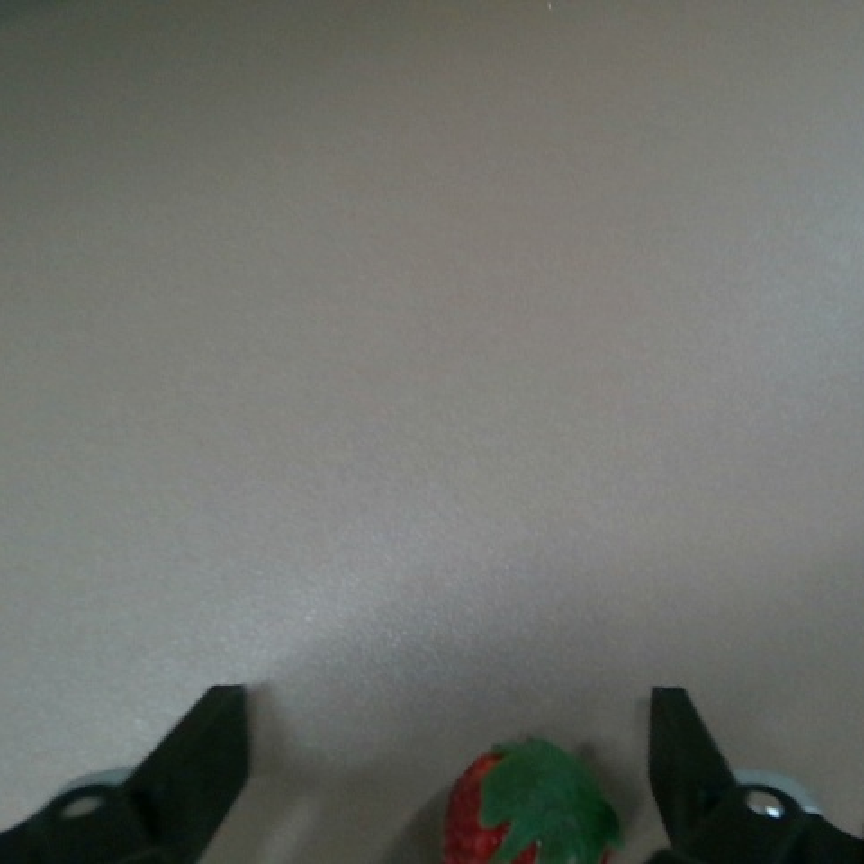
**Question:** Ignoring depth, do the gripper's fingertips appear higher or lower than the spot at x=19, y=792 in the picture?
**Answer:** higher

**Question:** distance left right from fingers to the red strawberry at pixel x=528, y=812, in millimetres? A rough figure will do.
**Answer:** right: 17 mm

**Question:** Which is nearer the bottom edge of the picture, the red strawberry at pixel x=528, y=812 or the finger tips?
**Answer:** the red strawberry at pixel x=528, y=812

